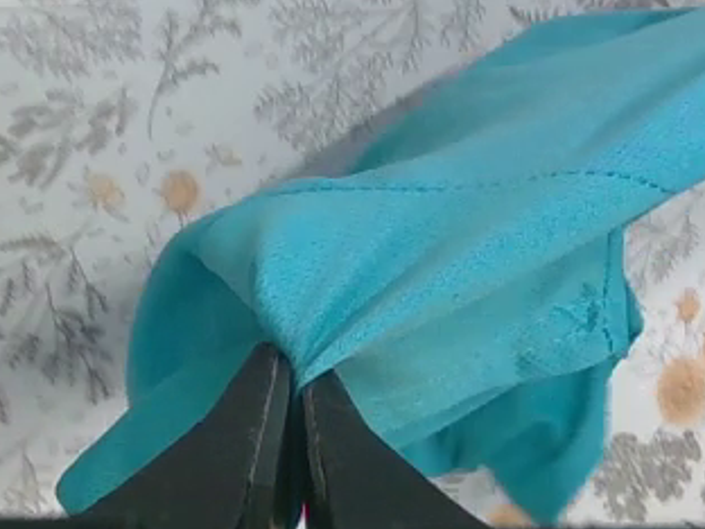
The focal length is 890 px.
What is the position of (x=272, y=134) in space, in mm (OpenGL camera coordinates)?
(-42, 67, -458)

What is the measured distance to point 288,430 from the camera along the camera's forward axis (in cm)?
11.0

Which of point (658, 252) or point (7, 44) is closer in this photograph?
point (7, 44)

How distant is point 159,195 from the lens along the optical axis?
433mm

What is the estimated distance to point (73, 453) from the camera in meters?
0.418

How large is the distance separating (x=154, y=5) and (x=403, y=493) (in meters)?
0.390

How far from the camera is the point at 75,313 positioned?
0.418 m

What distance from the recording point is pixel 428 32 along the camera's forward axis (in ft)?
1.623

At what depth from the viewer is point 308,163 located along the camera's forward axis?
466 mm

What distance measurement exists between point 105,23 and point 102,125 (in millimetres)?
49

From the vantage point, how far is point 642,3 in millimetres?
557

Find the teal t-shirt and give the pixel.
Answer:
(495,252)

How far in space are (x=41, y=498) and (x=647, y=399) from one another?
14.39 inches

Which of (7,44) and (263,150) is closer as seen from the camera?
(7,44)

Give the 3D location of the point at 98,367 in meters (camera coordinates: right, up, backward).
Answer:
(-0.123, -0.050, -0.423)

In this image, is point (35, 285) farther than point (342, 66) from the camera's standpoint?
No

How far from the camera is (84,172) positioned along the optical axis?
1.372ft
